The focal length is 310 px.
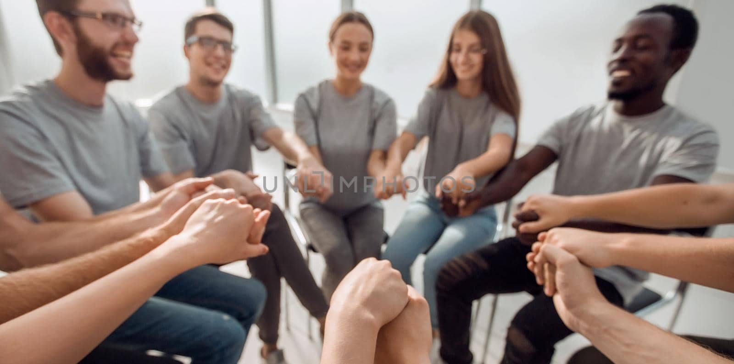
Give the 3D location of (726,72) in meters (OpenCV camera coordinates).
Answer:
(1.15, -0.35, 1.01)

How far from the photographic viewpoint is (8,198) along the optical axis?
0.62 metres

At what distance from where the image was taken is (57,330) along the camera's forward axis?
406 mm

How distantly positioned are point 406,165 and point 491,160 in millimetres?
411

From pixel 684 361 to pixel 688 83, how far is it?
3.52 feet

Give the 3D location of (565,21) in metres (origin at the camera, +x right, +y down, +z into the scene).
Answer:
(0.86, -0.69, 1.36)

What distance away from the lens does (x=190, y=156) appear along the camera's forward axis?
1014 mm

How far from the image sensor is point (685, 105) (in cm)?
104

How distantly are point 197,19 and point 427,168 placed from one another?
92cm

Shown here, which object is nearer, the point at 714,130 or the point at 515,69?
the point at 714,130

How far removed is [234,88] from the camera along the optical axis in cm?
118

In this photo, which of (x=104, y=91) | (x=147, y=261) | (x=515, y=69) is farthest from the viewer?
(x=515, y=69)

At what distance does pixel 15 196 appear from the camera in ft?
2.06

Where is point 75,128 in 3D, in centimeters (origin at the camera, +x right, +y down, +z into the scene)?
(-70, -13, 75)

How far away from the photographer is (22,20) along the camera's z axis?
104 cm

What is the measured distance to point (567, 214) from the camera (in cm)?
75

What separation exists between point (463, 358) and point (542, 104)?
3.88 feet

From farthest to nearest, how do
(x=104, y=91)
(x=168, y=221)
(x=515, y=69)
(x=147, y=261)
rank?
(x=515, y=69), (x=104, y=91), (x=168, y=221), (x=147, y=261)

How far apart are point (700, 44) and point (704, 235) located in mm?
643

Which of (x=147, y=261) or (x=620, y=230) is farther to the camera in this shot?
(x=620, y=230)

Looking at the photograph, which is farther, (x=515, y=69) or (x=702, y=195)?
(x=515, y=69)

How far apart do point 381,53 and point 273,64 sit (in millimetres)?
1028

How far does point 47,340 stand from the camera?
39cm
